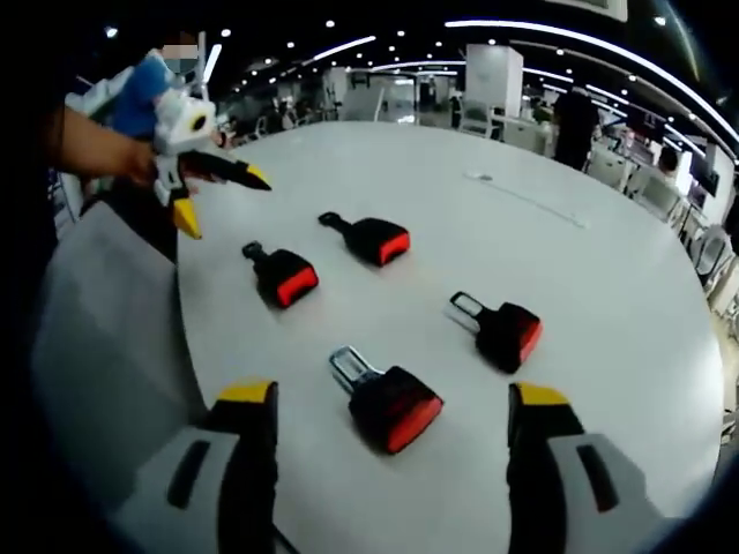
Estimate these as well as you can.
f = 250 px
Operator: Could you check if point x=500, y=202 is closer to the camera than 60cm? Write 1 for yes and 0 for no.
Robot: 1
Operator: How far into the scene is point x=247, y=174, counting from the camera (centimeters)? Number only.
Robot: 27.0
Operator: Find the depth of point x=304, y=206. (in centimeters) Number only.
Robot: 41.0
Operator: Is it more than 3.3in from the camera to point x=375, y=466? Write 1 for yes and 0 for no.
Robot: 1
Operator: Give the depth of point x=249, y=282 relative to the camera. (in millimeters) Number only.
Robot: 267
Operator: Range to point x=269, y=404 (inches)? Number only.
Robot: 3.0
